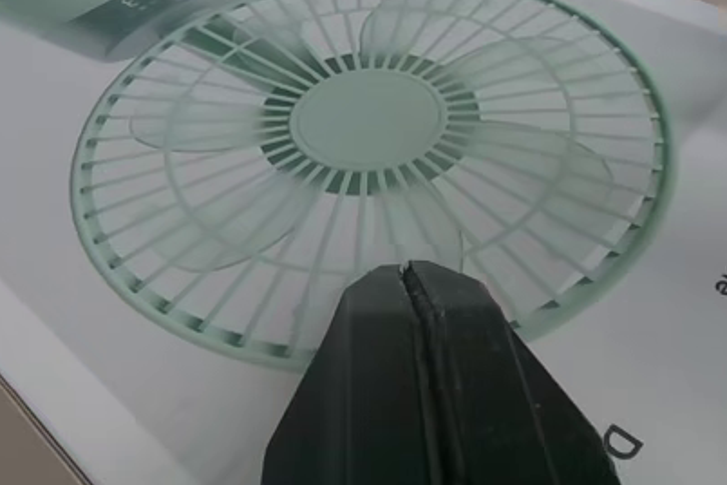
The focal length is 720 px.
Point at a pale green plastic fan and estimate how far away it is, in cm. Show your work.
Position in the image: (331, 127)
Endpoints: (75, 206), (662, 121)
Span in pixels = sqrt((662 - 75)**2 + (206 - 121)**2) = 593 px
Actual span ~ 10.7 cm
Distance = focal length * actual span / span in pixels = 720 * 10.7 / 593 = 13.0 cm
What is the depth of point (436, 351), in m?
0.08
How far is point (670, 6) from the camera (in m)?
0.15
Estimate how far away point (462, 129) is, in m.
0.13
